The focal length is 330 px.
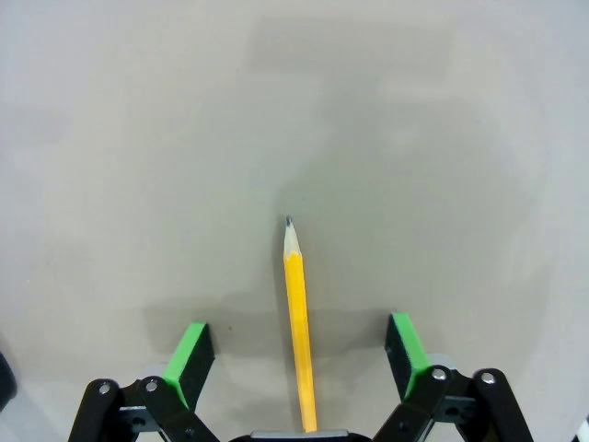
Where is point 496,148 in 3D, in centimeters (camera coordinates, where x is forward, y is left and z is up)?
(12.1, -8.6, 3.5)

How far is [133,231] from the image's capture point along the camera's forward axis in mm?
125

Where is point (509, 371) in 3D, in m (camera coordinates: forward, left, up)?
(0.164, -0.134, -0.088)

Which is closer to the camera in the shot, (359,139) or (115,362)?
(359,139)

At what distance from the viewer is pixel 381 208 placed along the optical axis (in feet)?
0.417

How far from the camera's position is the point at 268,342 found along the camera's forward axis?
144 mm

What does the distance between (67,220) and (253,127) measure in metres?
0.090

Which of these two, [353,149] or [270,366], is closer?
[353,149]

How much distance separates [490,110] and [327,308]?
0.110m

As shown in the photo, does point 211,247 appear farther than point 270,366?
No

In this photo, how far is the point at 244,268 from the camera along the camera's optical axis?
0.435 feet

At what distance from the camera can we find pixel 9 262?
0.127 meters

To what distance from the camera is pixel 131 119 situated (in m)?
0.111

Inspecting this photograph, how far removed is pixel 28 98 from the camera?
0.103 meters

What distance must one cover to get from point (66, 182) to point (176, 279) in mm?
64

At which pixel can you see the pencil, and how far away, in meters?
[299,322], 0.136 meters

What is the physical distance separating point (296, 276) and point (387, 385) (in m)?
0.085

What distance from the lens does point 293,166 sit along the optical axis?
120 mm
